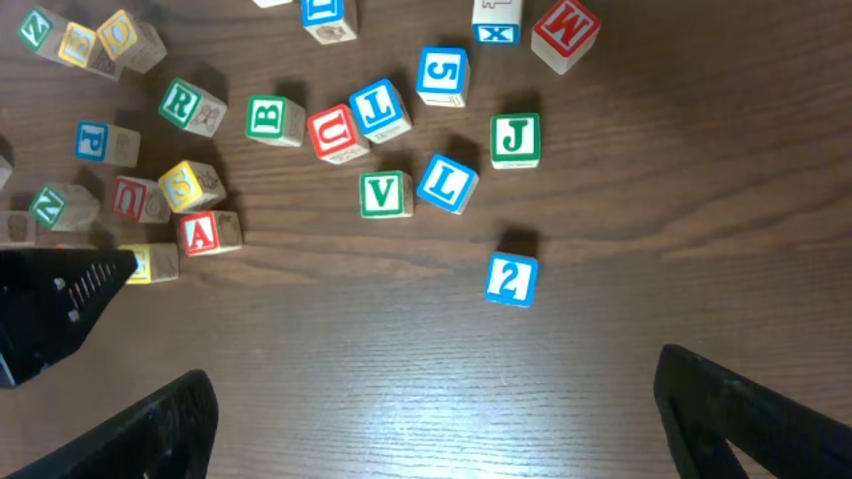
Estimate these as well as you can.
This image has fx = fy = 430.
Q: If a crop mistakenly cut the butterfly block near <193, 108> out of the photo, which half was removed, left or right?
A: left
Q: If a detector's box for the butterfly block near <193, 108> landed squarely on the blue block near <513, 270>, is the box displaced to the left or right of where it belongs?
A: right
Q: In a coordinate system for this image where y increases upward, would the butterfly block near <193, 108> get a higher y value than the blue block near <513, 270>?
A: yes
Q: If your eyes travel down the frame, which of the butterfly block near <193, 108> or the blue block near <513, 270> is the final one they meet?
A: the blue block
